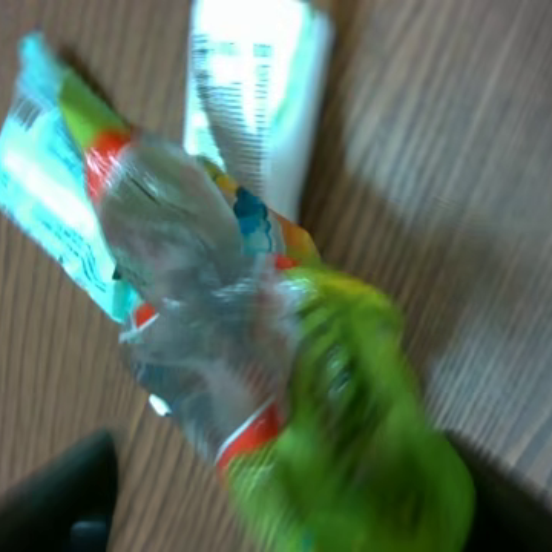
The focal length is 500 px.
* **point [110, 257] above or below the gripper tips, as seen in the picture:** above
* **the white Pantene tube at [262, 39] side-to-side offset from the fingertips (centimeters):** left by 0.4
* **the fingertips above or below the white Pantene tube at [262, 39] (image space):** below
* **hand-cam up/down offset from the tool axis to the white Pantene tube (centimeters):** up by 7.4
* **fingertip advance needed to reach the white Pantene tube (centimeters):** 11.7
